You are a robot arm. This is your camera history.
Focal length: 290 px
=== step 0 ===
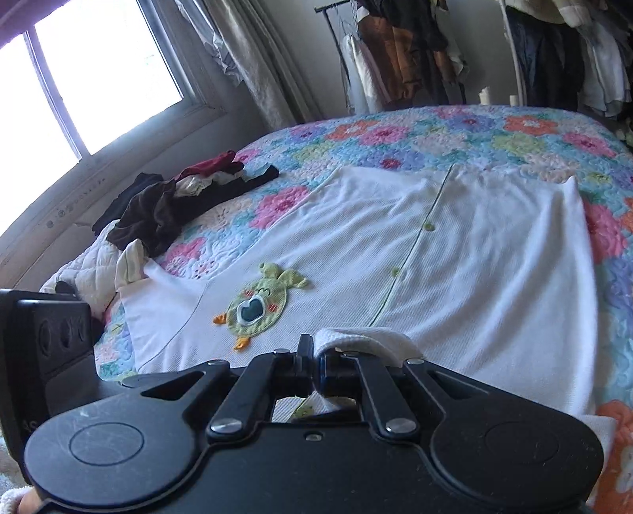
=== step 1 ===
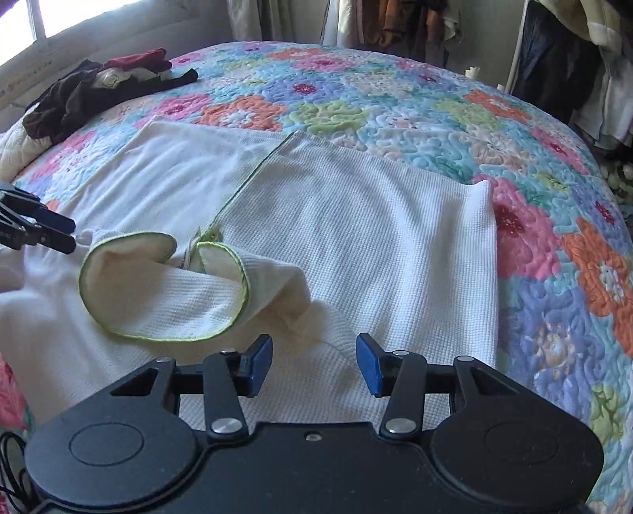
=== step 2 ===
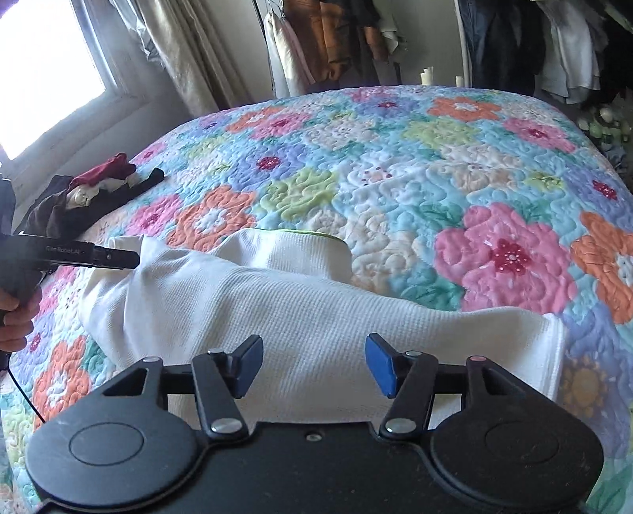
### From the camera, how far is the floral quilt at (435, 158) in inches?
Somewhere near 15.8 inches.

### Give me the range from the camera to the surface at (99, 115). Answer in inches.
39.4 inches from the camera.

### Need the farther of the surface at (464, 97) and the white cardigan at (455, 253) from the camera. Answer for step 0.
The surface at (464, 97) is more distant.

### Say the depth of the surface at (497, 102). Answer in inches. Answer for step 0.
43.3 inches, roughly.

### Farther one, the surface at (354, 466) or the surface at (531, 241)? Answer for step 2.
That's the surface at (531, 241).

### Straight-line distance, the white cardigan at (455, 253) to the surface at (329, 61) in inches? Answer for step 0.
Roughly 60.5 inches in a straight line.

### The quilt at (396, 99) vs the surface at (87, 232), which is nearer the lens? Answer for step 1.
The surface at (87, 232) is in front.

